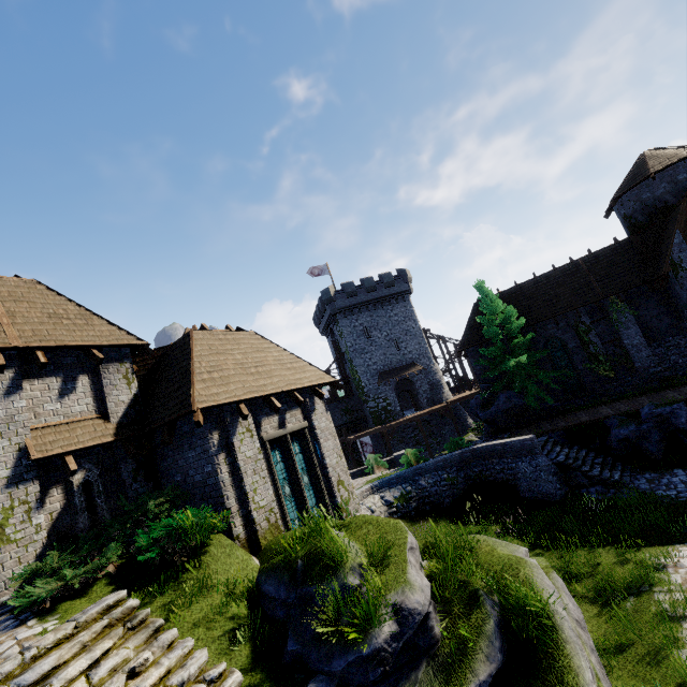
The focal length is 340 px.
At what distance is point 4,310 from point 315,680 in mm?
12205

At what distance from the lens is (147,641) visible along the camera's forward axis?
6176mm

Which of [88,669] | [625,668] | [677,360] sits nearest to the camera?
[88,669]

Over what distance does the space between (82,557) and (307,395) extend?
7971mm

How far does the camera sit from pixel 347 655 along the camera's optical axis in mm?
5395

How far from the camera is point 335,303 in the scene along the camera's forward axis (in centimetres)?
4078

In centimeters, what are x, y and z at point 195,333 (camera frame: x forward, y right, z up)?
(1266, -544, 38)

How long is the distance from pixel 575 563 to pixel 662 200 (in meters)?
22.1

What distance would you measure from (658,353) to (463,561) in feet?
69.7

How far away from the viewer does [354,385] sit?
42000 millimetres

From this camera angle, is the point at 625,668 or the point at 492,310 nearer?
the point at 625,668

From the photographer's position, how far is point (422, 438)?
3853 cm

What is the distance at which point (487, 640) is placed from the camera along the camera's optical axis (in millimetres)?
5805

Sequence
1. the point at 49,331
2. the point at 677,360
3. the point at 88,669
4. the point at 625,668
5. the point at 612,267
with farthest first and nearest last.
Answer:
1. the point at 612,267
2. the point at 677,360
3. the point at 49,331
4. the point at 625,668
5. the point at 88,669

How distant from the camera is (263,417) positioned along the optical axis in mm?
11789

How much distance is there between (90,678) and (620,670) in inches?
375

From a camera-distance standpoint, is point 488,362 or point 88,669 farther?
point 488,362

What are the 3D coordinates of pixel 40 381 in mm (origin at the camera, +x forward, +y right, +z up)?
(9695, -8559, -1076)

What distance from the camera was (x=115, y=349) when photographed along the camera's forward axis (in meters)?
11.4

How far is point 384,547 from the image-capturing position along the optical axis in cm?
705

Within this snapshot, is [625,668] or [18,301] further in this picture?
[18,301]

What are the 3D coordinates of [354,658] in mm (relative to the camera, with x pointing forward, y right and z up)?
(5312, 174, -4873)

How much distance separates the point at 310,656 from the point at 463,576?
3049mm
